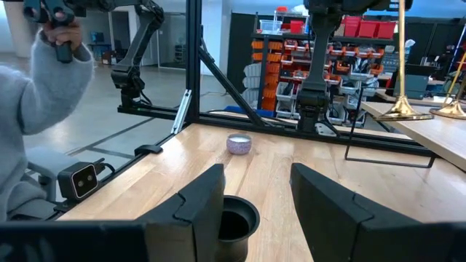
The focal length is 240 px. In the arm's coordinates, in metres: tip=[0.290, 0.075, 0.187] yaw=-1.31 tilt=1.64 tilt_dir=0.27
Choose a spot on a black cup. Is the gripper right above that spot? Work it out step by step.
Black cup: pixel (237, 217)
Where the gripper would land: (252, 215)
Error right in the picture: about -0.007 m
Error up in the picture: about 0.005 m
Picture right, in the arm's axes = (cos(yaw), sin(yaw)) = (cos(-1.31), sin(-1.31)) = (0.258, -0.966)
Picture up, in the arm's axes = (-sin(yaw), cos(yaw)) = (0.966, 0.258)
Move = error right * picture right + error up * picture up = -0.007 * (0.258, -0.966) + 0.005 * (0.966, 0.258) = (0.003, 0.008) m
Target = tip + move = (0.290, 0.075) + (0.003, 0.008) = (0.293, 0.083) m
Length of the move = sqrt(0.003^2 + 0.008^2) = 0.009 m
Lined up (within 0.02 m)? 0.009 < 0.02, so yes
